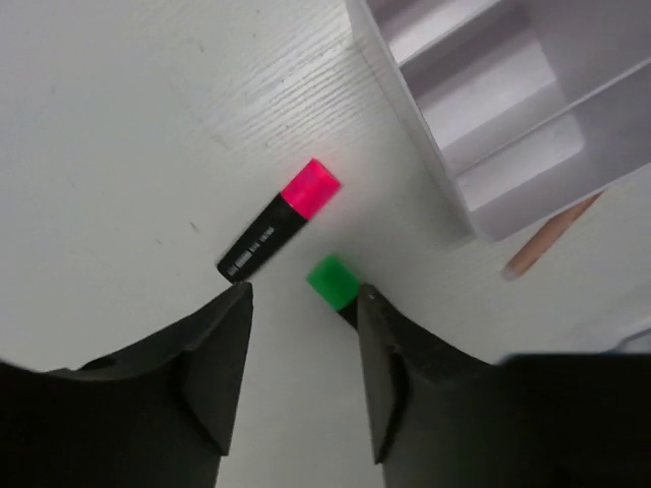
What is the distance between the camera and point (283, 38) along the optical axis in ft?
0.827

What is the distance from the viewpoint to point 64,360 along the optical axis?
1.087 ft

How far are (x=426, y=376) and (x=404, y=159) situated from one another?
220 millimetres

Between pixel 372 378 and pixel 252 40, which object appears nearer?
pixel 372 378

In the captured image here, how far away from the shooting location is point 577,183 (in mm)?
215

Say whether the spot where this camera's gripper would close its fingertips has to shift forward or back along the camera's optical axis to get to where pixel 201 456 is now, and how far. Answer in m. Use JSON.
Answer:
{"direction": "back", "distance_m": 0.063}

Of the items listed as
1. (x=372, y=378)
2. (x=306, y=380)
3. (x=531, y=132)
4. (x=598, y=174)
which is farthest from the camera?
(x=306, y=380)

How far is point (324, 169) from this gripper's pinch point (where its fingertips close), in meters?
0.132

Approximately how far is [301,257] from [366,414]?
5.47 inches

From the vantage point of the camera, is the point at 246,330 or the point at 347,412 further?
the point at 347,412

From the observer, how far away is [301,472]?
339 millimetres

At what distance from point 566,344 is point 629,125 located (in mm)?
159

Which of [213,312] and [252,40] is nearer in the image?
[213,312]

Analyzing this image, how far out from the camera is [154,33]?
0.847ft

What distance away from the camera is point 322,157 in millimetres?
269

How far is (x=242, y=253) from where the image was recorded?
0.278 metres

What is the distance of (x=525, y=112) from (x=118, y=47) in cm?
26.7

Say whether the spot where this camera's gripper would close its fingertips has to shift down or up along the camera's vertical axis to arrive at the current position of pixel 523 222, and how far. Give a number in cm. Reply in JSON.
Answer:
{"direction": "up", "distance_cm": 3.0}

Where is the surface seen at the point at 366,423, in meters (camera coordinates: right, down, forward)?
(0.039, 0.141, 0.320)

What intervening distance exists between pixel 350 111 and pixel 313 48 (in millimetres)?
45

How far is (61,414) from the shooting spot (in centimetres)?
4.5

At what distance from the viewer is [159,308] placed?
1.017ft

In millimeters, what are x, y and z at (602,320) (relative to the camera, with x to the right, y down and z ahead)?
(202, 52, 280)

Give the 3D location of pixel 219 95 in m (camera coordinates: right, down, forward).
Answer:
(-0.066, -0.102, 0.265)

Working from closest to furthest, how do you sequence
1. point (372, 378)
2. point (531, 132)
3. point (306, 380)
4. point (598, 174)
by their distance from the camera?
1. point (372, 378)
2. point (598, 174)
3. point (531, 132)
4. point (306, 380)

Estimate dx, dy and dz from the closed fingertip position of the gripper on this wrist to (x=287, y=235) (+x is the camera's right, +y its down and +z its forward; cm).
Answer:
(-1.5, -2.5, 12.2)

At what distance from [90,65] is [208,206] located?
122 mm
